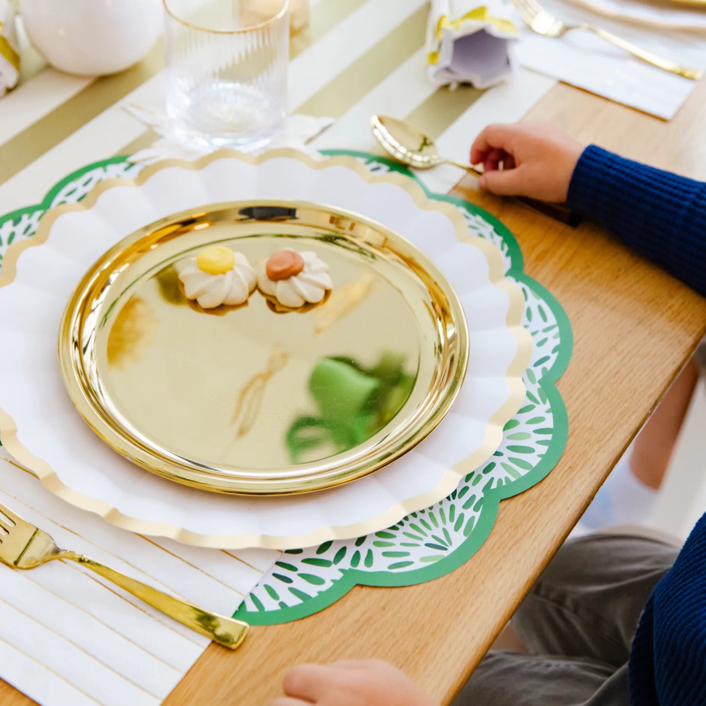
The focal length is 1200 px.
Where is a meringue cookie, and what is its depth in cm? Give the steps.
Location: (220, 282)
Opposite edges: (179, 276), (256, 279)
Span in pixels = sqrt((256 - 179)^2 + (279 - 276)^2) = 77 px
Actual span ≈ 3.7 cm
Depth = focal length * actual span / span in pixels = 1200 * 3.7 / 77 = 57.7 cm
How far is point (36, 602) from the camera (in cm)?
48.4
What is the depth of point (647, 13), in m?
0.75
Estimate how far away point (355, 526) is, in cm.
50.1
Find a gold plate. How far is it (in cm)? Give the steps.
Location: (265, 354)
Opposite edges: (61, 359), (465, 348)
Span in pixels = sqrt((465 - 61)^2 + (359 - 348)^2) = 404 px
Actual span ≈ 18.5 cm
Depth = focal length * actual span / span in pixels = 1200 * 18.5 / 404 = 55.0 cm
